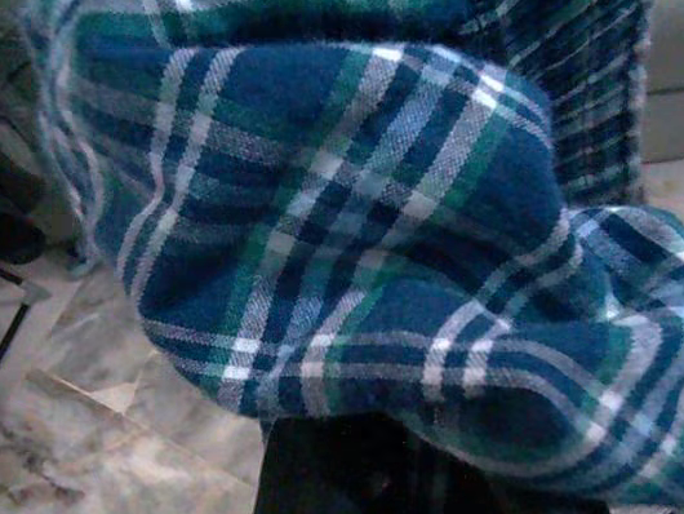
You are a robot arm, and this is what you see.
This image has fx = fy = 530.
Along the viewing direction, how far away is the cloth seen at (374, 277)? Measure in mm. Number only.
62
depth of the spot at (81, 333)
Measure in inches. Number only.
43.3
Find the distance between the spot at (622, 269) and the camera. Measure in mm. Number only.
65
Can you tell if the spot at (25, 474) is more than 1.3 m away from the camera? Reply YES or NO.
NO
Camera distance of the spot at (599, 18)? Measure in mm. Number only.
74
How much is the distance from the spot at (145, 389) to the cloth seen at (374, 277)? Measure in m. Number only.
0.997
